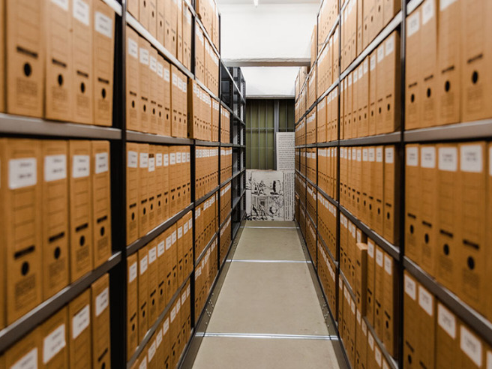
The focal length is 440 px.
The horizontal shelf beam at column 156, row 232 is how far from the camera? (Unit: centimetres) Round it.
Roughly 168cm from the viewpoint.
